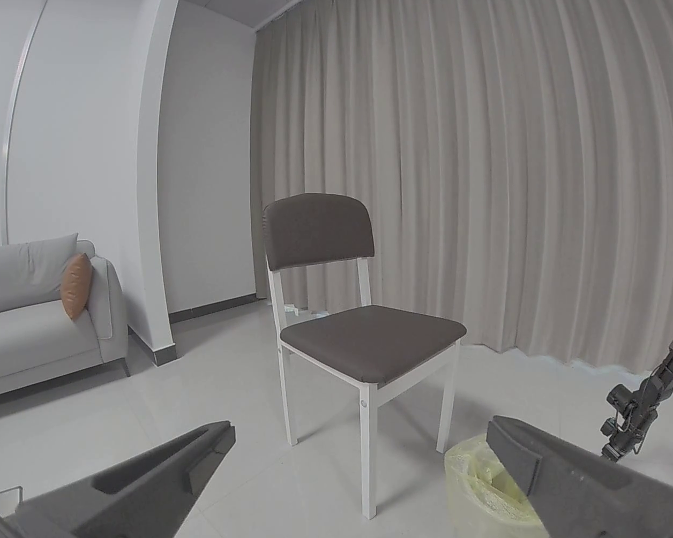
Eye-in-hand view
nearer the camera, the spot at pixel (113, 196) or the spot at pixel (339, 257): The spot at pixel (339, 257)
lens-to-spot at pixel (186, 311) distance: 219.9 centimetres
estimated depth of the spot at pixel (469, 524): 35.5 centimetres
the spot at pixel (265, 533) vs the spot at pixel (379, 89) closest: The spot at pixel (265, 533)
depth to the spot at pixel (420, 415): 95.1 centimetres
